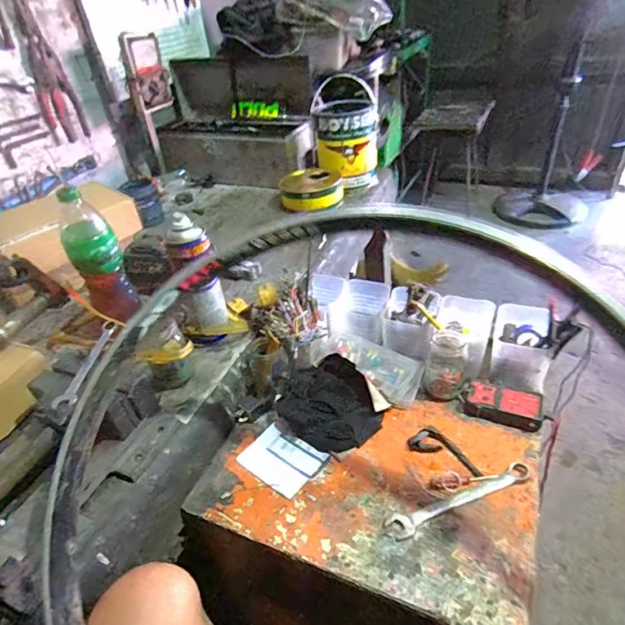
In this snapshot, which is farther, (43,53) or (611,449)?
(611,449)

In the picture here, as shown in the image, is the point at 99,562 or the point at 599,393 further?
the point at 599,393

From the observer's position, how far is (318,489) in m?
0.598

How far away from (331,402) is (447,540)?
0.813 ft

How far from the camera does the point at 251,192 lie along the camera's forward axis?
4.237 ft

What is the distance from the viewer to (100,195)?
85.8cm

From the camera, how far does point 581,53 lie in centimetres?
174.8

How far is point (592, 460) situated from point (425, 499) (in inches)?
31.49

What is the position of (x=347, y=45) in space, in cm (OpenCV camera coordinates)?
(10.1, -77.9, 127.4)

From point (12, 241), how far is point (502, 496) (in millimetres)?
902

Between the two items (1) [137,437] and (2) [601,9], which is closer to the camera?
(1) [137,437]

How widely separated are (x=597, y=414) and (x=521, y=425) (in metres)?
0.744

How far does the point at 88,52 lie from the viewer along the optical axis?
1.122 meters

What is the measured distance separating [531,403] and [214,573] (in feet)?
2.071

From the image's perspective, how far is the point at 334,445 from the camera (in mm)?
650

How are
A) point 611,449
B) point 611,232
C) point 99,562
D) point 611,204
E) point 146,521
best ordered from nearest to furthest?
point 99,562, point 146,521, point 611,449, point 611,232, point 611,204

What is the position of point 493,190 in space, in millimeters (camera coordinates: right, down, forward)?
(903, -611, 2175)

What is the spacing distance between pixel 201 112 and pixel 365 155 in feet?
2.212

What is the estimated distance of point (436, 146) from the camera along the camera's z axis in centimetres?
209.1

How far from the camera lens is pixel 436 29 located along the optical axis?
6.920 ft

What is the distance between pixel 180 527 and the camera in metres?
0.610

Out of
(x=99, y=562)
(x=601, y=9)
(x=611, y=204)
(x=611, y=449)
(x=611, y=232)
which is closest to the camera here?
(x=99, y=562)

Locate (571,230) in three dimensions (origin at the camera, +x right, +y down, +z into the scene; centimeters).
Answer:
(114.5, -36.2, 192.6)
